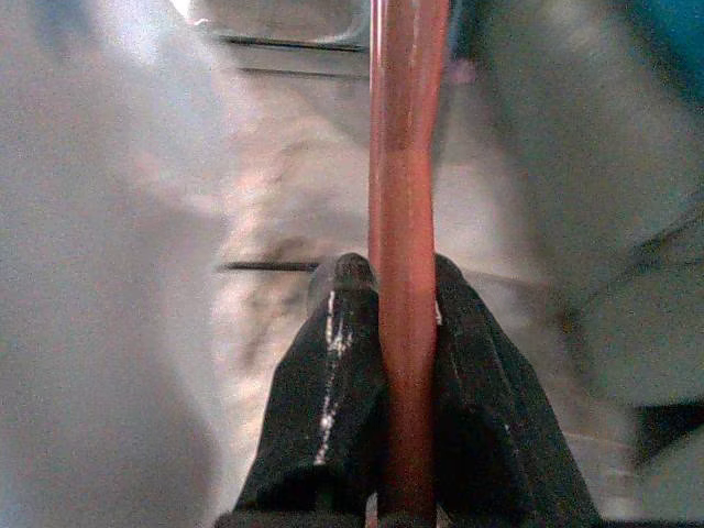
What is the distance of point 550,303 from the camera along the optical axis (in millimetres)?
838

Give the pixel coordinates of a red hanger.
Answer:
(404,132)

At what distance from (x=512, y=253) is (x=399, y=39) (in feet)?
3.070

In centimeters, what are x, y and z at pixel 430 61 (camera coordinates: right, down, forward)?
(1.2, -3.0, 6.7)

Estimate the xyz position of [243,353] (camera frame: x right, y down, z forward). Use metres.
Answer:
(-0.186, 0.162, 0.769)

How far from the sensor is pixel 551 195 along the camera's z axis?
32.21 inches

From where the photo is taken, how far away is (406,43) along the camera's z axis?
67 mm

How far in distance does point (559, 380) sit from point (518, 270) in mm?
228

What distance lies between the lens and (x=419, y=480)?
63mm

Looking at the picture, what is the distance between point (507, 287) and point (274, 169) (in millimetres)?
554

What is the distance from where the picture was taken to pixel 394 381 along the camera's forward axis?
0.208 feet

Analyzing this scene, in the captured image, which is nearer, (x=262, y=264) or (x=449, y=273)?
(x=449, y=273)

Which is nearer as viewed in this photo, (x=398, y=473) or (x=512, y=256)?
(x=398, y=473)

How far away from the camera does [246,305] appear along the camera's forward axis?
31.87 inches

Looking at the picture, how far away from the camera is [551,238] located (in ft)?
2.693

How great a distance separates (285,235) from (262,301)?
14.6 centimetres

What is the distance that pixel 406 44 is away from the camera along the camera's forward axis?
6.7cm
